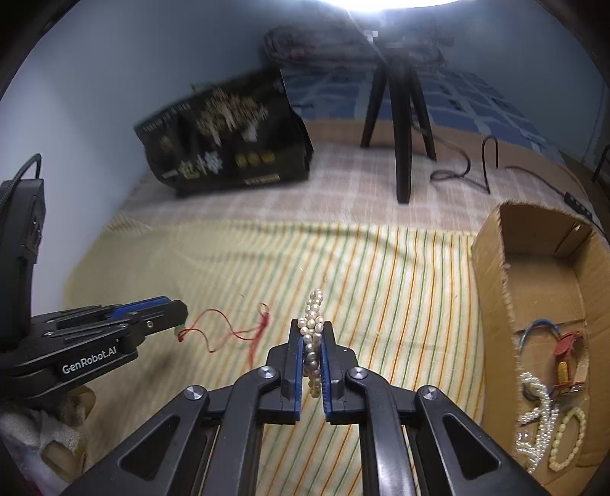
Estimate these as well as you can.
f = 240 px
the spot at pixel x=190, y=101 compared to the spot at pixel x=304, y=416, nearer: spot at pixel x=304, y=416
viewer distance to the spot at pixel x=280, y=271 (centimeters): 21.6
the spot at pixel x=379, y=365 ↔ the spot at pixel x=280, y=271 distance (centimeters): 12.0
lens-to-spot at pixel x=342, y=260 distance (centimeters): 20.8
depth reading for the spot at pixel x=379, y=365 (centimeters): 15.5
